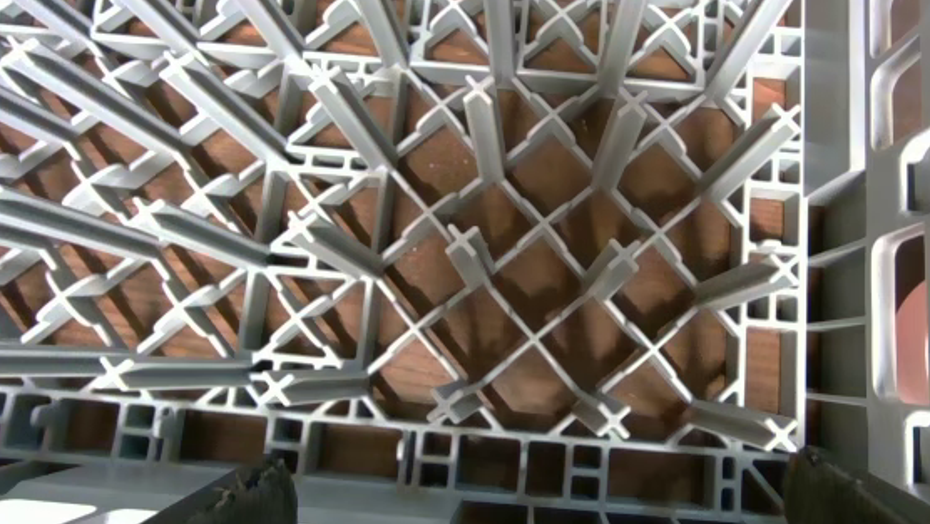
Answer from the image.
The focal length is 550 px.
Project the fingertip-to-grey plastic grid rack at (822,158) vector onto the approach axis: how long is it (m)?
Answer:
0.180 m
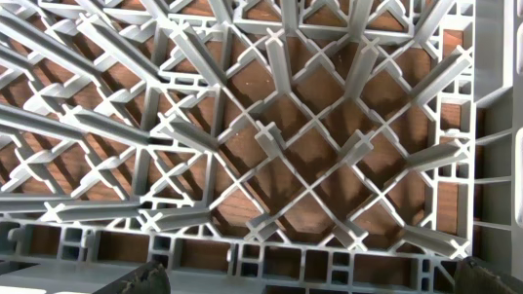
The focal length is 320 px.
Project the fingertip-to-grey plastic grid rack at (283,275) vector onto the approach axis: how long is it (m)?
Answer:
0.112 m
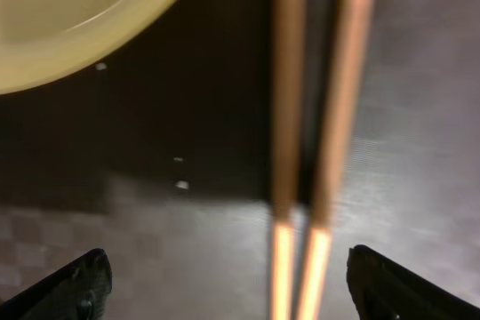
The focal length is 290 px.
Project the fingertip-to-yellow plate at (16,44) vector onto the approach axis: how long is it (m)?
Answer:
0.025 m
